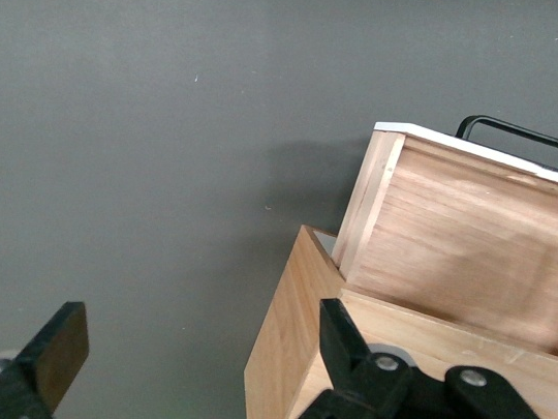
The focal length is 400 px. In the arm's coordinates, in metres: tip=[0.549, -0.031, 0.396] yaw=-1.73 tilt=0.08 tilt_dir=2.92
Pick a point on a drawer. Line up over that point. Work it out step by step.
Drawer: pixel (455, 222)
Going straight down, the gripper lands at: (224, 171)
Error right in the image ~ 0.261 m
Error up in the image ~ -0.044 m
Image right, in the arm's axes = (cos(yaw), sin(yaw)) = (cos(-1.73), sin(-1.73)) = (-0.159, -0.987)
Image up, in the arm's axes = (-sin(yaw), cos(yaw)) = (0.987, -0.159)
Move = error right * image right + error up * image up = 0.261 * (-0.159, -0.987) + (-0.044) * (0.987, -0.159) = (-0.085, -0.251) m
Goal = tip + move = (0.549, -0.031) + (-0.085, -0.251) = (0.464, -0.282) m
Length of the move = sqrt((-0.085)**2 + (-0.251)**2) = 0.265 m
Lined up before moving (within 0.02 m)? 0.265 >= 0.02, so no
